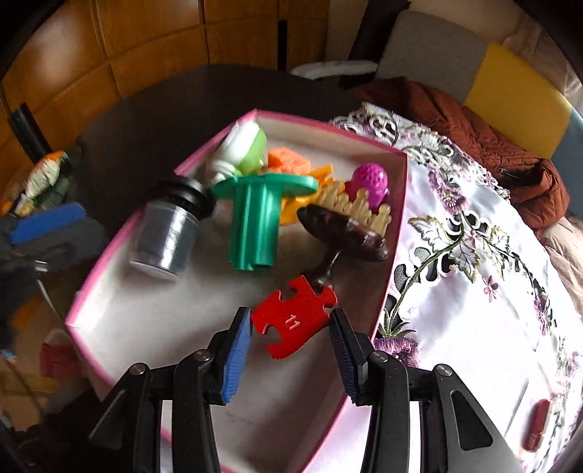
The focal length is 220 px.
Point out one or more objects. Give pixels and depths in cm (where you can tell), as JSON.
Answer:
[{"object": "black lid", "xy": [187, 195], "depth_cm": 13.8}, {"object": "floral white cloth", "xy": [474, 277], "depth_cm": 16.0}, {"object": "red lipstick-like case", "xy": [537, 424]}, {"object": "dark goblet", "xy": [343, 237], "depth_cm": 11.8}, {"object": "pink-rimmed box", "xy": [395, 233], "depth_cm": 14.5}, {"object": "green spool", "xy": [255, 218], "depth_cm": 12.8}]

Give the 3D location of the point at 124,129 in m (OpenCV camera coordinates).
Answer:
(-0.323, -0.245, 0.296)

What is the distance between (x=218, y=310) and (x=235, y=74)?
553mm

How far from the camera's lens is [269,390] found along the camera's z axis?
0.119m

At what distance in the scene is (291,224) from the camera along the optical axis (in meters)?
0.177

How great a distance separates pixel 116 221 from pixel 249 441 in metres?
0.235

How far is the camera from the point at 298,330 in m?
0.110

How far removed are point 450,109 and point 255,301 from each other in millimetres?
707

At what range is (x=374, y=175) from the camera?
0.152m

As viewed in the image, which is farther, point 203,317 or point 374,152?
point 374,152

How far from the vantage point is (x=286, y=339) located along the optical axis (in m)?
0.109

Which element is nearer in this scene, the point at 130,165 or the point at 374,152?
the point at 374,152

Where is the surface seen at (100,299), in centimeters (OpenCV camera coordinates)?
(-15.3, 3.6, 13.0)

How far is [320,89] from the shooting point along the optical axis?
342 mm

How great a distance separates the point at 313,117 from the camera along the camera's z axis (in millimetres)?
278

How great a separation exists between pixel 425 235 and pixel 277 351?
0.166m

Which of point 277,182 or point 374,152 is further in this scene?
point 374,152

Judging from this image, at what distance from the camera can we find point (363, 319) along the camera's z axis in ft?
0.426
